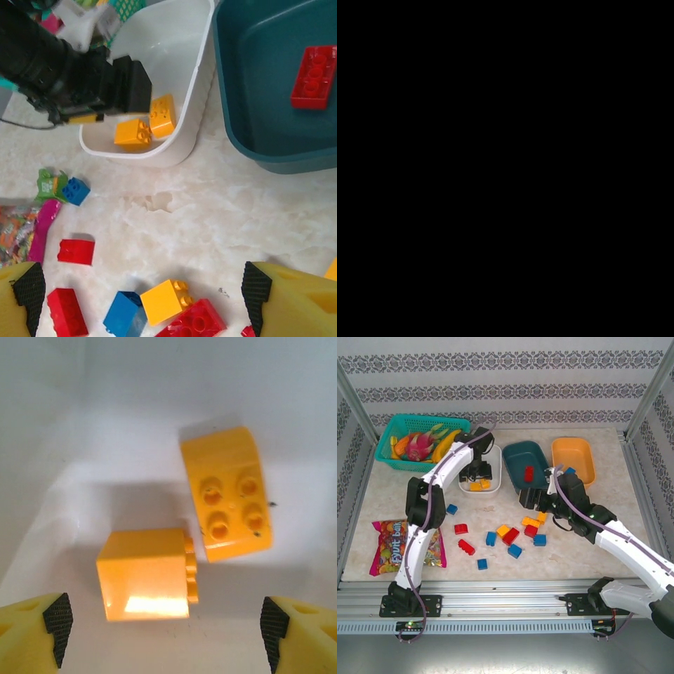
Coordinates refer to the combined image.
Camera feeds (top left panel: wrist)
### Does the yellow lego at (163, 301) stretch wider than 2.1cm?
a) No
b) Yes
b

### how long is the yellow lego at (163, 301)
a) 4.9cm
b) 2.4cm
a

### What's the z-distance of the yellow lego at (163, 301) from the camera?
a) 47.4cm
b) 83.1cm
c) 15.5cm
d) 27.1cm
d

